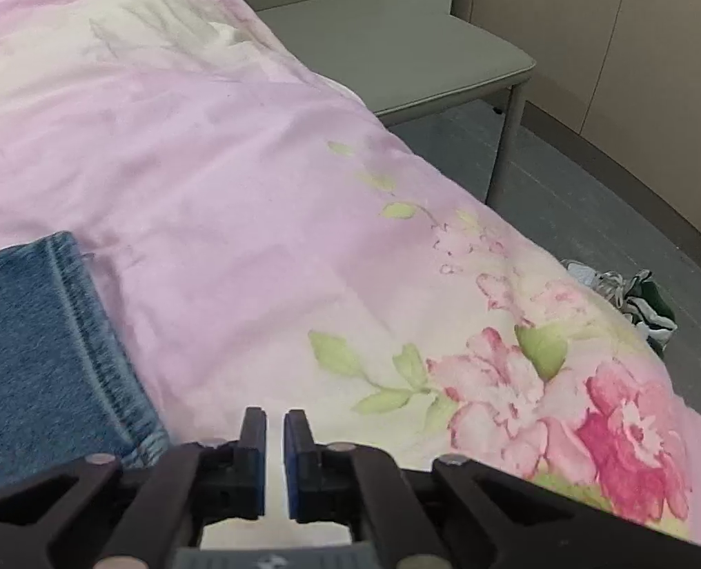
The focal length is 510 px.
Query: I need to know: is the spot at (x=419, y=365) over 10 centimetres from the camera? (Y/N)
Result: Y
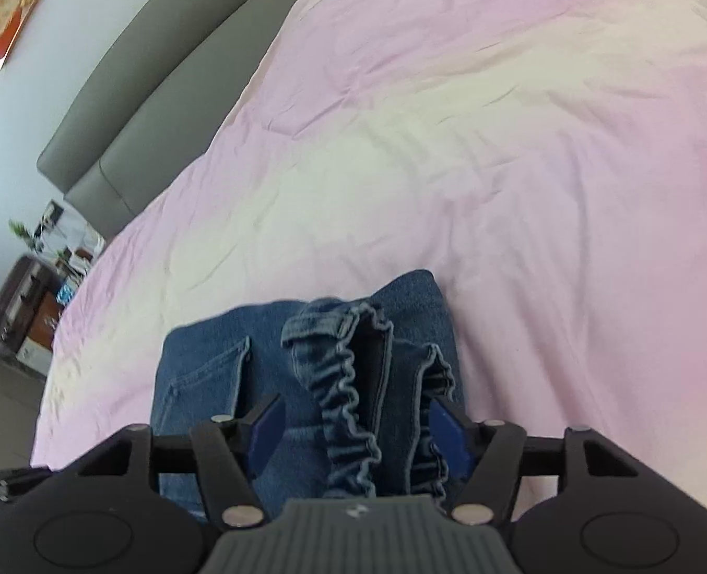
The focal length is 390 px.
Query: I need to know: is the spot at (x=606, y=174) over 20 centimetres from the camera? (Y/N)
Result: Y
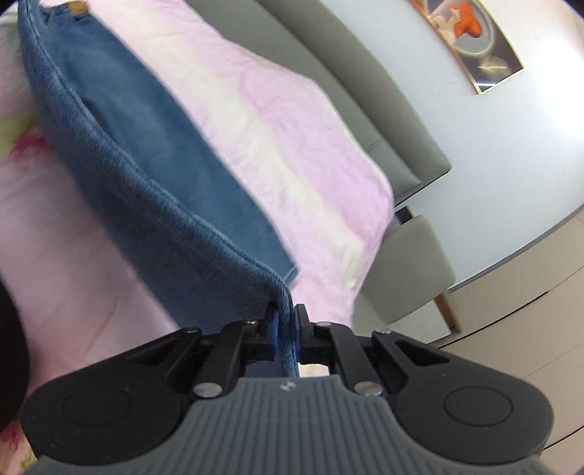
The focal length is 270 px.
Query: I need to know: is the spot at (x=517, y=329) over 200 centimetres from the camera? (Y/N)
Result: N
